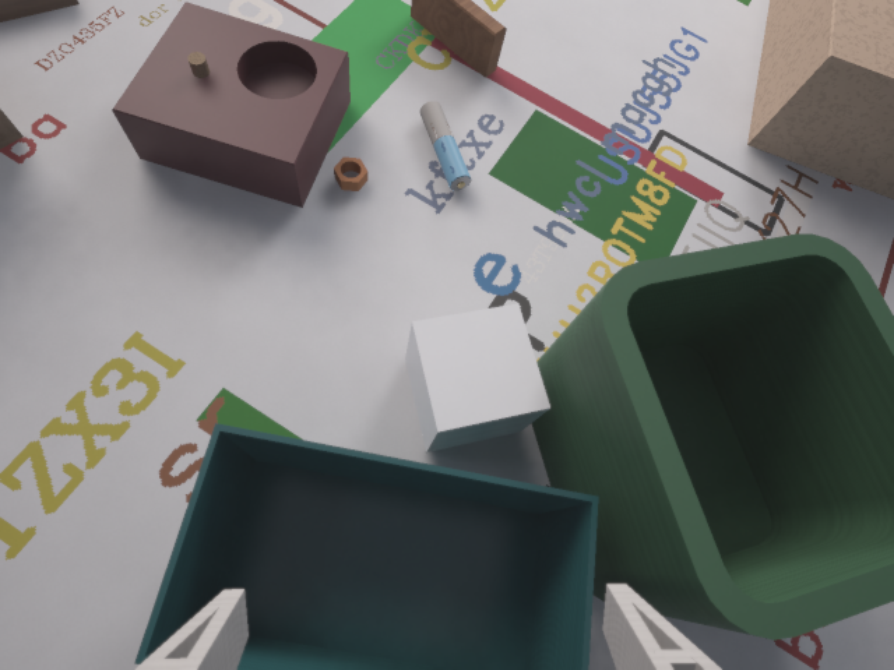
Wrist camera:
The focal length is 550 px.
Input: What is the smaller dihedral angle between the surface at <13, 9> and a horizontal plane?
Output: Approximately 90°.
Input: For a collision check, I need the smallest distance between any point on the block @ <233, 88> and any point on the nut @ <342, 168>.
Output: Approximately 0.7 cm.
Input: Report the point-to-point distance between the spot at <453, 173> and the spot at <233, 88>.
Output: Approximately 9.5 cm.
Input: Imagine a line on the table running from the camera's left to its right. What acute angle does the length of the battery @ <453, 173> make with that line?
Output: Approximately 71°.
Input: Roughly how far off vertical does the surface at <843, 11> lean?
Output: Approximately 90°.
